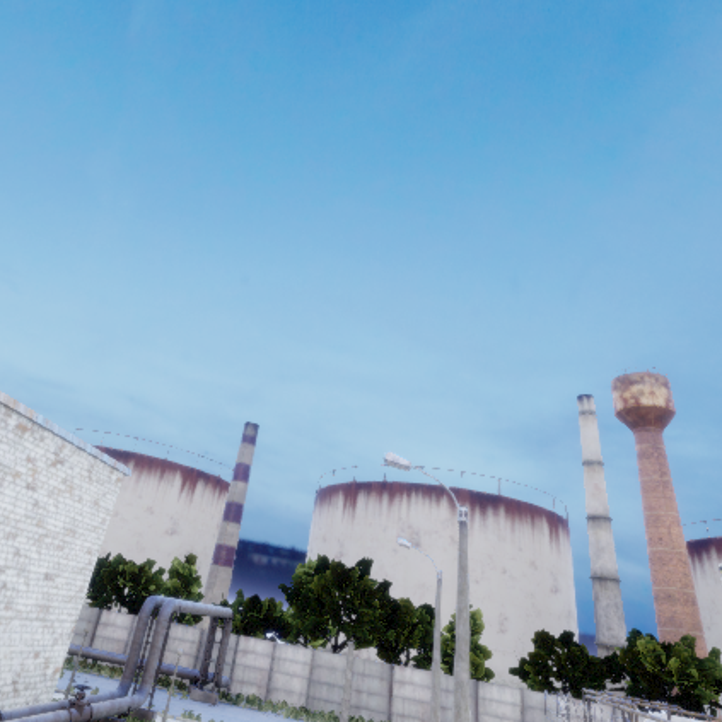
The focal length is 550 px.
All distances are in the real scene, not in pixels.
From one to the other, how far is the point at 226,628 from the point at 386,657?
16.2 metres

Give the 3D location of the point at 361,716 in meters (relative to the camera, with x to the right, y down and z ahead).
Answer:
(-0.39, 24.00, 41.37)

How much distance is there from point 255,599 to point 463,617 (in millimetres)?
35422

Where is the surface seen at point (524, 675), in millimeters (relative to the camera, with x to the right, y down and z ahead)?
(11898, 23093, 45971)

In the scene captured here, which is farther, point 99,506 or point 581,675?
point 581,675

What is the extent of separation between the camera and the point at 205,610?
3440 cm

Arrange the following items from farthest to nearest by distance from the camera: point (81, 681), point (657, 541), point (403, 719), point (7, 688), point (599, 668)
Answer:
point (657, 541) > point (599, 668) > point (403, 719) > point (81, 681) > point (7, 688)

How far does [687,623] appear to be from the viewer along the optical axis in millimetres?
71401

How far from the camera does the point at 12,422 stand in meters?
22.0

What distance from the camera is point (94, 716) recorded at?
22963mm

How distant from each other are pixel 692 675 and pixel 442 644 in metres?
16.9

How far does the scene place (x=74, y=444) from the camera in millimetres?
26119

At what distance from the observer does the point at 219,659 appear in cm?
3855

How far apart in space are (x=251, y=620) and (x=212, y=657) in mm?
3742

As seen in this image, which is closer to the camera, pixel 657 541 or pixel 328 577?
pixel 328 577

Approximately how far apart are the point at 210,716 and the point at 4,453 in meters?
21.0

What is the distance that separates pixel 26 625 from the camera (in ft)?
80.8

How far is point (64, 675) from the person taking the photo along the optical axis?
3739cm

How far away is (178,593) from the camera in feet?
154

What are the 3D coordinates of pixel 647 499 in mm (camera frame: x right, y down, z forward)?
(36879, 17206, 78410)

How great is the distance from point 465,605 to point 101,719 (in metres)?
19.5

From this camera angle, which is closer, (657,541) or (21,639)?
(21,639)

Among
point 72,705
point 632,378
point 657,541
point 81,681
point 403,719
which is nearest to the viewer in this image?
point 72,705
